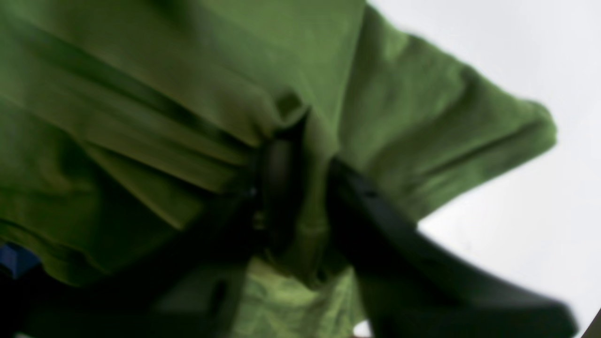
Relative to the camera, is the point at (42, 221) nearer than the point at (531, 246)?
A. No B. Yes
B
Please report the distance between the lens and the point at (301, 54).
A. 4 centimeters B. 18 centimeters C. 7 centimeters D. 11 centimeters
D
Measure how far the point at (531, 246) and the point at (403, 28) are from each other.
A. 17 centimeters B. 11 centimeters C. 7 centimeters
A
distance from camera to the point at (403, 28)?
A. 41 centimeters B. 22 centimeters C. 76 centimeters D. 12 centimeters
D
